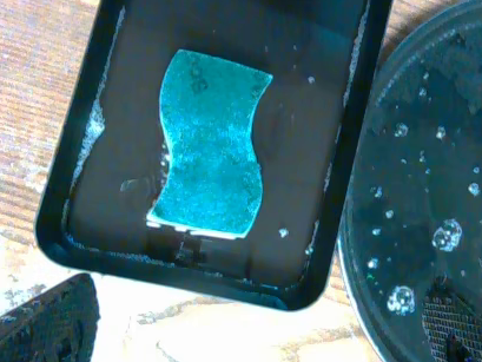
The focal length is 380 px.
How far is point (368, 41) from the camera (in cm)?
29.4
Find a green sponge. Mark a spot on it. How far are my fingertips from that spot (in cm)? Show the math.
Where the fingertips would meet: pixel (259, 297), depth ≈ 9.5 cm
Green sponge: pixel (208, 203), depth ≈ 27.5 cm
Ahead = object depth - fingertip depth = 27.5 - 9.5 = 18.0 cm
Right of the fingertips ≈ -3.9 cm
Down from the fingertips ≈ -0.4 cm
Straight-line distance = √(ahead² + right² + down²) = √(18.0² + (-3.9)² + (-0.4)²) = 18.4 cm
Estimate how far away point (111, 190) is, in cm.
26.7
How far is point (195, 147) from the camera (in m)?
0.272
